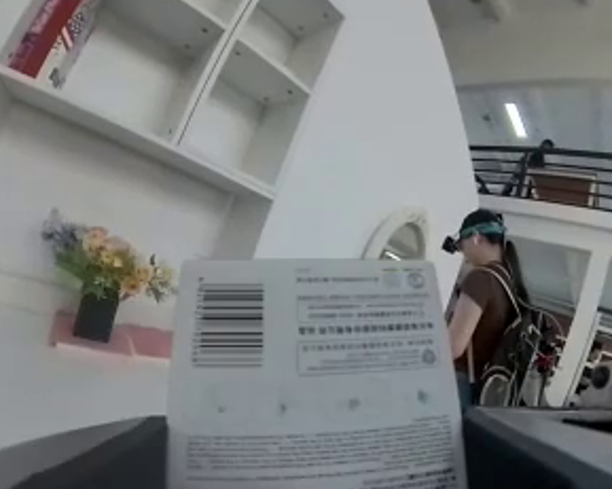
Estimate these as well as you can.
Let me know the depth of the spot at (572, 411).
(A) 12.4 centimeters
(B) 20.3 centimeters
A
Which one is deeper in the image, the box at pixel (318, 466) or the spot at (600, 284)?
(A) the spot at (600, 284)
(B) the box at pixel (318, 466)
A
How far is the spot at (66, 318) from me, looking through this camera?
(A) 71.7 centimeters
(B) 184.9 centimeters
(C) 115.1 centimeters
A
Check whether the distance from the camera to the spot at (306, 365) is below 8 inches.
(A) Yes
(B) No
A
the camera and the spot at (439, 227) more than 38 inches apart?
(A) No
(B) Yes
B
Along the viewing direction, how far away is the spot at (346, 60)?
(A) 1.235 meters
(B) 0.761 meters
A
